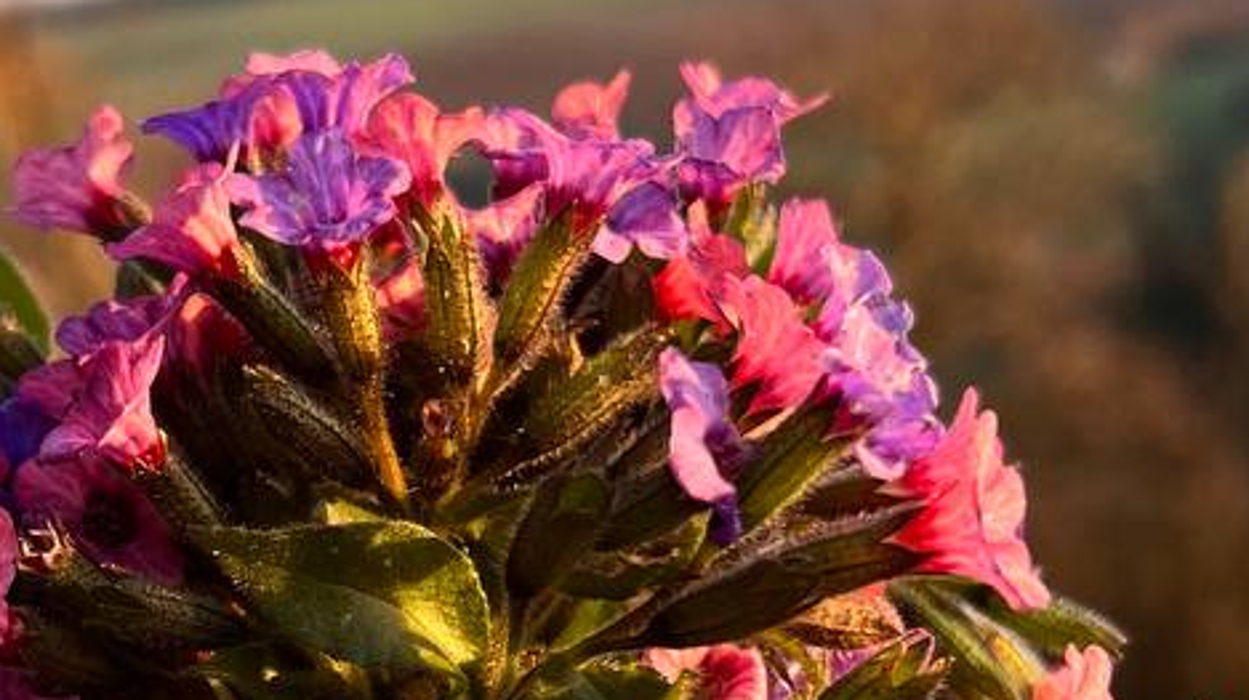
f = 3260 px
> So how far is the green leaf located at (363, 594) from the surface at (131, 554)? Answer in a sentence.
The green leaf located at (363, 594) and the surface at (131, 554) sit about 0.024 metres from each other.
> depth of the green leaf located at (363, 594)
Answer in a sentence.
The z-distance from the camera to the green leaf located at (363, 594) is 0.246 metres.
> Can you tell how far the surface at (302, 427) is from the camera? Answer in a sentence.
Seen from the camera, the surface at (302, 427) lies at a depth of 0.258 metres.
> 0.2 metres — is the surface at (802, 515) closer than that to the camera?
nope
